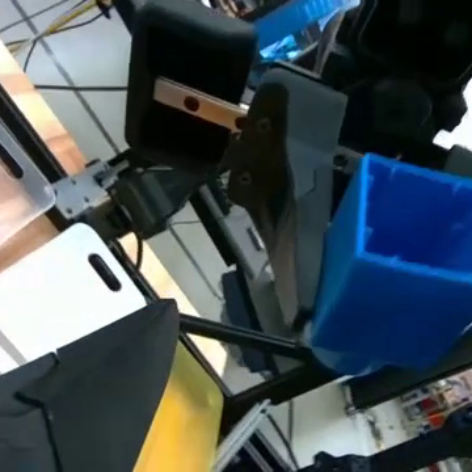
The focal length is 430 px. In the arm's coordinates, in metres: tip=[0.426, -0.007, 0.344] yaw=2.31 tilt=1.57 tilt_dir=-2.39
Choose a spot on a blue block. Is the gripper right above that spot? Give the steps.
Blue block: at (417, 275)
Where the gripper would land: (334, 314)
Error right in the picture ≈ -0.011 m (as if seen from straight overhead; perspective puts the point's pixel right of the landing spot)
Error up in the picture ≈ -0.021 m (as if seen from straight overhead; perspective puts the point's pixel above the landing spot)
Picture right, in the arm's axes = (cos(yaw), sin(yaw)) = (cos(2.31), sin(2.31)) = (-0.674, 0.739)
Picture up, in the arm's axes = (-sin(yaw), cos(yaw)) = (-0.739, -0.674)
Move = error right * picture right + error up * picture up = -0.011 * (-0.674, 0.739) + (-0.021) * (-0.739, -0.674) = (0.023, 0.006) m
New position = tip + move = (0.426, -0.007) + (0.023, 0.006) = (0.449, -0.001) m
Length of the move = sqrt(0.023^2 + 0.006^2) = 0.024 m
Lined up (within 0.02 m)? 0.024 >= 0.02, so no
